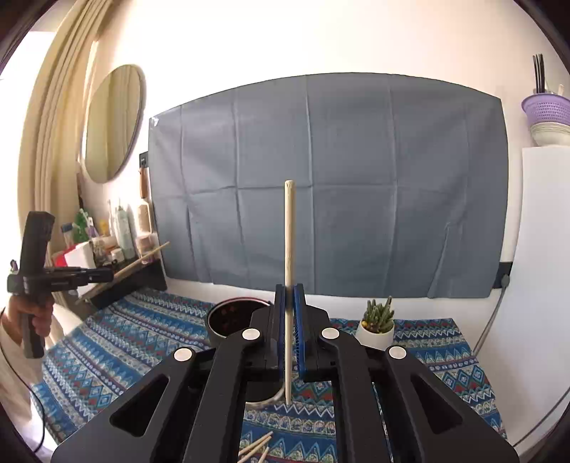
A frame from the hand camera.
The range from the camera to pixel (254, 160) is 55.3 cm.
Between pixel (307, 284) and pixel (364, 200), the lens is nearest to pixel (364, 200).
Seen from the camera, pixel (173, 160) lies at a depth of 62.5 cm.
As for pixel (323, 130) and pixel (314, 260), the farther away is pixel (314, 260).
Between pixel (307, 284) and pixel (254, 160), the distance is 36.8 cm.
